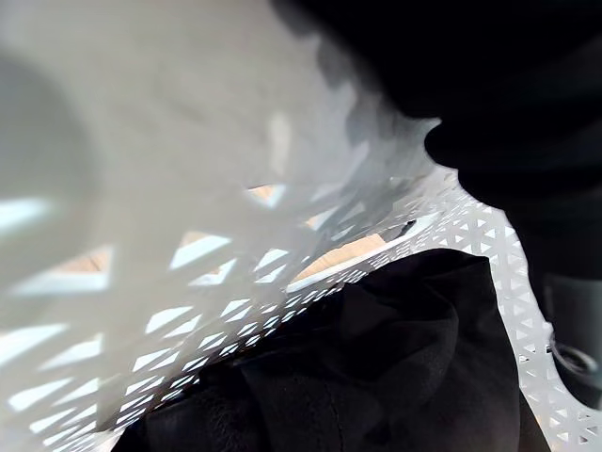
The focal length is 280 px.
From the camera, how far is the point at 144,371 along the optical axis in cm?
9.9

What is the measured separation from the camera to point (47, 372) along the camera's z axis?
65 mm

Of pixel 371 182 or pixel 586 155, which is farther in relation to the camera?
pixel 371 182

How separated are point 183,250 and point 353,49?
0.05 meters

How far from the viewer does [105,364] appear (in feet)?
0.26

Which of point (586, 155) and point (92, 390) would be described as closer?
point (586, 155)

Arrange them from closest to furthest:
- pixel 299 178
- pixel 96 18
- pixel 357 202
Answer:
pixel 96 18 < pixel 299 178 < pixel 357 202

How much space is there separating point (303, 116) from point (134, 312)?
60 millimetres

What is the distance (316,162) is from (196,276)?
4.2 centimetres

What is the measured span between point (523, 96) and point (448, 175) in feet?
0.18

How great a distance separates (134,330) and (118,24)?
0.07 metres

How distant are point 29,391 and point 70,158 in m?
0.07

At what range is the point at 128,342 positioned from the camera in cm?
7.8

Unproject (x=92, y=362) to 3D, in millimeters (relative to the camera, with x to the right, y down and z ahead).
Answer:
(-57, 34, 75)

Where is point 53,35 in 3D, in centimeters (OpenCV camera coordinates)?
(-2.0, -1.6, 2.2)

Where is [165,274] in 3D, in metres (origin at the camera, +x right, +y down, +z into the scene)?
(-0.033, 0.009, 0.065)

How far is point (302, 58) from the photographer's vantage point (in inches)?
1.75

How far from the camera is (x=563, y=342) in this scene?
9.0 cm

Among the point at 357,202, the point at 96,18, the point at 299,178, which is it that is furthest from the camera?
the point at 357,202

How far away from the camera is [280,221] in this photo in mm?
78

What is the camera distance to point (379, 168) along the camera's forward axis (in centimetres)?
8.1

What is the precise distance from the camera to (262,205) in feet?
0.22
